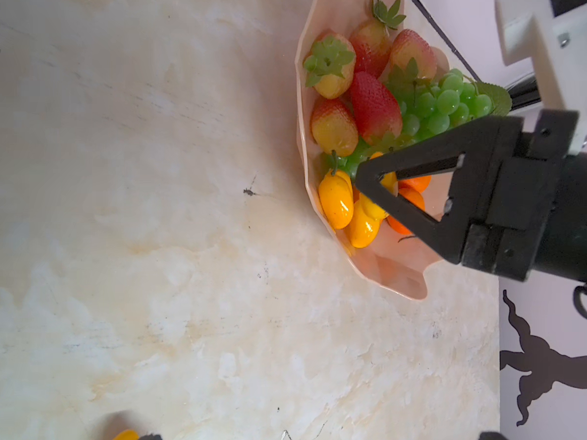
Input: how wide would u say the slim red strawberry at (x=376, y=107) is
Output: 3.5 centimeters
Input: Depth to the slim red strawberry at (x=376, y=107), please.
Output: 25.8 centimeters
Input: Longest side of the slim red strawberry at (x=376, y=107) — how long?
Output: 5.1 centimeters
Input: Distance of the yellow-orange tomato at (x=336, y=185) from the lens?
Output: 24.7 centimeters
